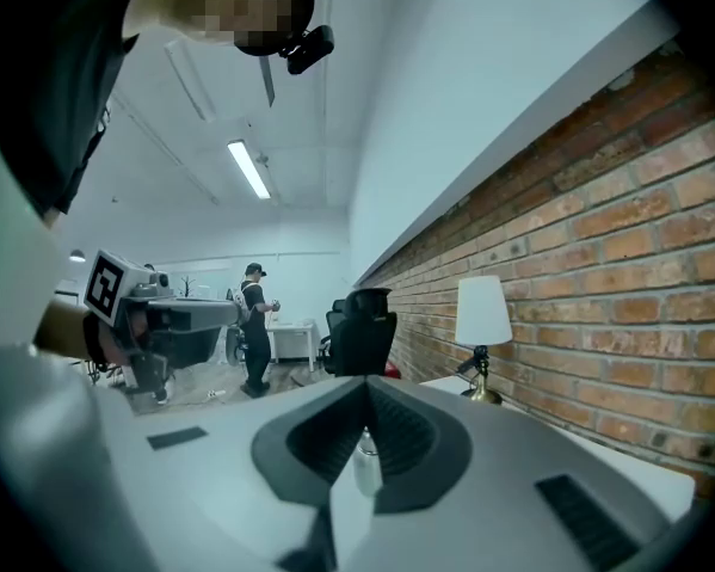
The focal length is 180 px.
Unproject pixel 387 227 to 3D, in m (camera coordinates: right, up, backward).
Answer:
(0.195, 0.388, -1.147)

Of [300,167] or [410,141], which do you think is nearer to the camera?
[410,141]

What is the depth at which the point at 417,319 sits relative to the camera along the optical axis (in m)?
1.088

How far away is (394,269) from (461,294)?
1031 mm

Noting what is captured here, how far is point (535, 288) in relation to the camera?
346 mm

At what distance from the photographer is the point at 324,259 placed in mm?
3651

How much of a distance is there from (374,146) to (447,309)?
1.499 metres

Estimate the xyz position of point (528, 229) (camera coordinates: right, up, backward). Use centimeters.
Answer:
(45.7, 15.3, -35.5)

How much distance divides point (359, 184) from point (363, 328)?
1.936 metres

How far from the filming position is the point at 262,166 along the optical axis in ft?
7.367

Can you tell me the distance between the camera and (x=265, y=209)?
3.490 m

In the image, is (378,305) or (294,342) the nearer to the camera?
(378,305)

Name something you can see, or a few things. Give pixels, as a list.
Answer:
- cup (365,460)
- person (254,326)

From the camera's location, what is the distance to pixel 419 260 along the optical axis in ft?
3.398

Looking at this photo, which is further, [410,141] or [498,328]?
[410,141]

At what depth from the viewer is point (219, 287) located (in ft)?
10.728

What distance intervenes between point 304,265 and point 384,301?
9.522 ft

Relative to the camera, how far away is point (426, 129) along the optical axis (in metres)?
0.547
